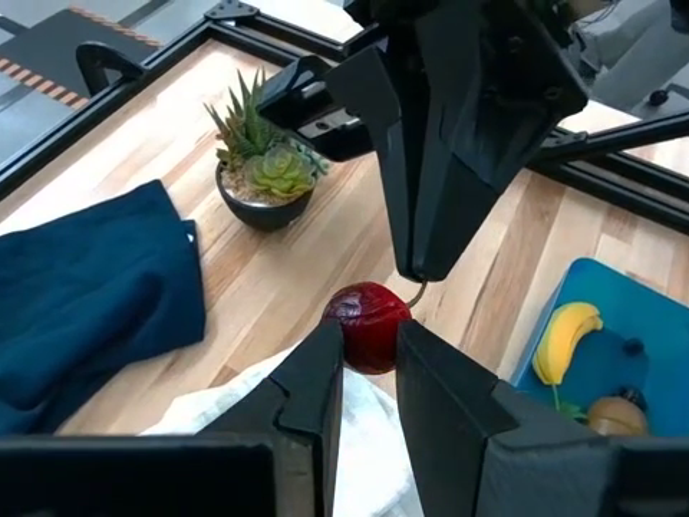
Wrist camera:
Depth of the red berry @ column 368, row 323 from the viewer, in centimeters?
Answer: 10.6
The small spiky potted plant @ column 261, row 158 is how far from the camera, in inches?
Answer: 18.1
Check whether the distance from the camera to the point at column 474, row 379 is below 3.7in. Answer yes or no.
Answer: Yes.
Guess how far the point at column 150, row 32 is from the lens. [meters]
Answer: 2.147
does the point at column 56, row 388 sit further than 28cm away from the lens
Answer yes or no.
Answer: Yes.
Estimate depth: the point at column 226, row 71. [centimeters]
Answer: 65.0
